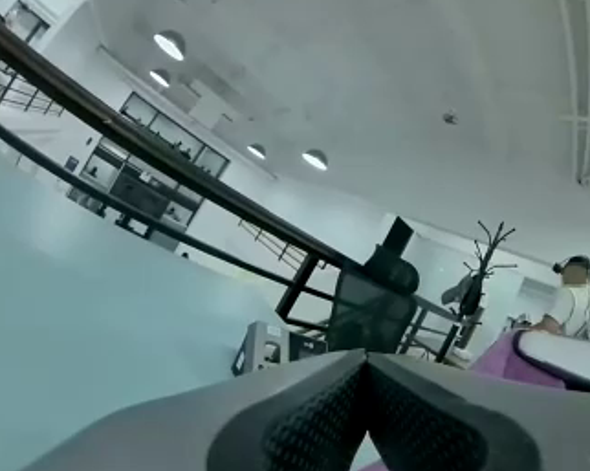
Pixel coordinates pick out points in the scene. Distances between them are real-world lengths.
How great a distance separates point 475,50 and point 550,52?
80.6 centimetres

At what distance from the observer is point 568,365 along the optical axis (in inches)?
5.14

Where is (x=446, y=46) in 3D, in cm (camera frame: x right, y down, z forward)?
(156.5, -210.3, 231.6)

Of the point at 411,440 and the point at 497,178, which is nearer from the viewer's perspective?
the point at 411,440

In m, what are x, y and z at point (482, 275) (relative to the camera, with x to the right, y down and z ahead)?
(1.206, 0.296, 1.535)

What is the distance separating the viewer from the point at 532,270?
138.07 inches

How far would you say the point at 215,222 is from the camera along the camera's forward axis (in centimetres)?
742.8

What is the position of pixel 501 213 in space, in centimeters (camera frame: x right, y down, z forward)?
(287.0, -26.5, 317.7)

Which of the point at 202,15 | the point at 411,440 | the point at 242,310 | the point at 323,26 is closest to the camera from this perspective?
the point at 411,440

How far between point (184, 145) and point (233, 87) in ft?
5.76

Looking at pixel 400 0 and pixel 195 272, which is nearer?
pixel 195 272

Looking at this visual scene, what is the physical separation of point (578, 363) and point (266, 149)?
6971 millimetres

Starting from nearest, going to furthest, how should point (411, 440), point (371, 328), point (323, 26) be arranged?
point (411, 440), point (371, 328), point (323, 26)

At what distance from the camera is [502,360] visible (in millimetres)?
176

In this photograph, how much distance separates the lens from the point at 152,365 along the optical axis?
0.38 metres

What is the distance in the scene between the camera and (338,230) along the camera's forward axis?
5286mm

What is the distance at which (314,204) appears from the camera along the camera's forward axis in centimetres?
587.0

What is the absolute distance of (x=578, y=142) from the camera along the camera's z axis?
199.8cm

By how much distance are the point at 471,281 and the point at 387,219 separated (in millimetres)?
3262

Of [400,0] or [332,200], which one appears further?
[332,200]

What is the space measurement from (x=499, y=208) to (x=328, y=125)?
3428mm

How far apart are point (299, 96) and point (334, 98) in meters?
0.75

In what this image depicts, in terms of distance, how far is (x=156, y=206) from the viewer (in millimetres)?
6855
